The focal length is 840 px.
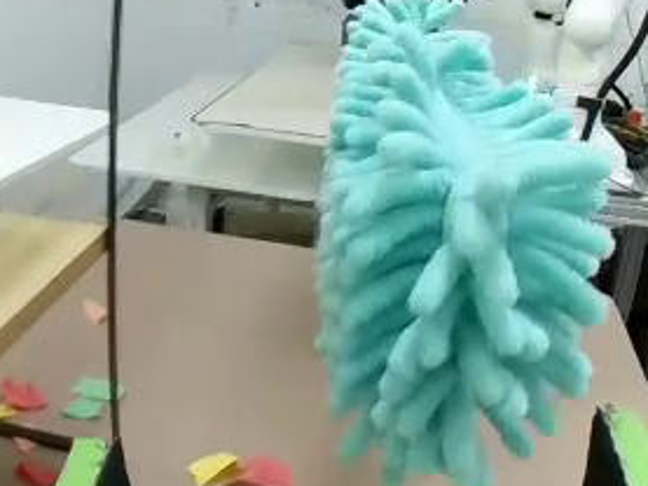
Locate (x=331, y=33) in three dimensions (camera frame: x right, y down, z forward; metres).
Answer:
(0.028, -0.792, 3.128)

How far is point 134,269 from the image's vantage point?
2.616ft

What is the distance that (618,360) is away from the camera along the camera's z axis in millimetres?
721

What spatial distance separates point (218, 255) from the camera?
2.776 ft

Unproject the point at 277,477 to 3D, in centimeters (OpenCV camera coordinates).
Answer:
(-3.0, 15.0, 52.5)

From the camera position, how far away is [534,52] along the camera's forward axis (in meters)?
2.549

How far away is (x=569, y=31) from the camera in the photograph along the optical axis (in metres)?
1.697

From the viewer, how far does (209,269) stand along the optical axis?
2.665 feet

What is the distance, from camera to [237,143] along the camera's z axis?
199.1cm

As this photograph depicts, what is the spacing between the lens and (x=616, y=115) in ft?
6.946

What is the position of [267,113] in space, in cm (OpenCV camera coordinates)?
(-11.7, -27.1, 174.9)

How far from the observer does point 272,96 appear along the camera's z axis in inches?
74.65
